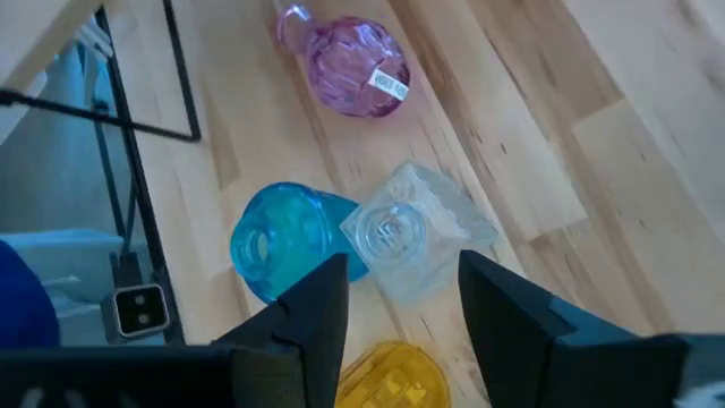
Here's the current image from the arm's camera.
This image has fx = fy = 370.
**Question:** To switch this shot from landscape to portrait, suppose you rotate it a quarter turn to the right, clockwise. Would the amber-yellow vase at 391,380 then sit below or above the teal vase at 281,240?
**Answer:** below

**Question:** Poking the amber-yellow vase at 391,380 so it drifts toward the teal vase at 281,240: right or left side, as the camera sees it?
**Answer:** right

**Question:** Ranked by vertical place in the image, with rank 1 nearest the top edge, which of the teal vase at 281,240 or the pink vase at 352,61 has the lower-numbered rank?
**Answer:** the pink vase

